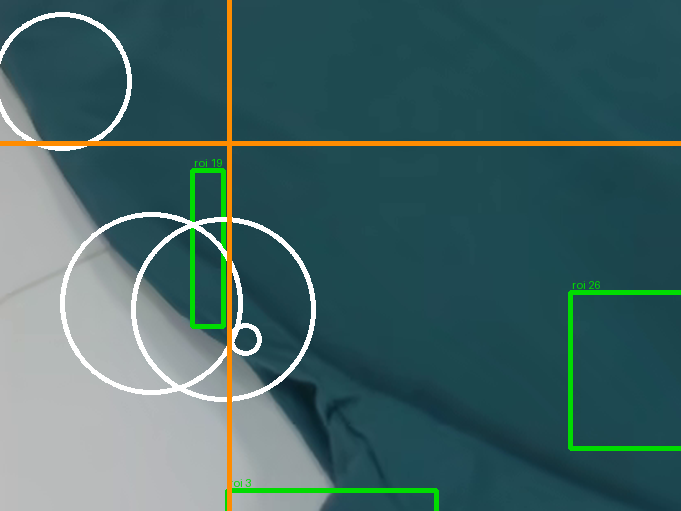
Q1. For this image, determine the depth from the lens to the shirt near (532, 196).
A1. Around 33.3 centimeters.

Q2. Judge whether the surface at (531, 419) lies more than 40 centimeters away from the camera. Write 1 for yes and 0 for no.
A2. 0

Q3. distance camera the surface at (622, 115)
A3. Around 35.0 centimeters.

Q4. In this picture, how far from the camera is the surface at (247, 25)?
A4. Around 43.6 centimeters.

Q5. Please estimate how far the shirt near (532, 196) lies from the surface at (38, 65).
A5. Around 23.7 centimeters.

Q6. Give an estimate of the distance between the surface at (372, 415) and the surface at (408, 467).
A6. Around 2.1 centimeters.

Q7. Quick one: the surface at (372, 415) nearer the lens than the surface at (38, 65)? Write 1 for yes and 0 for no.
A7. 1

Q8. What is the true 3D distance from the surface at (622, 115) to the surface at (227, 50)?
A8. Around 16.9 centimeters.

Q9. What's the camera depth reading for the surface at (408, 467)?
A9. Around 26.8 centimeters.

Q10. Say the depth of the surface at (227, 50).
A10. Around 42.7 centimeters.

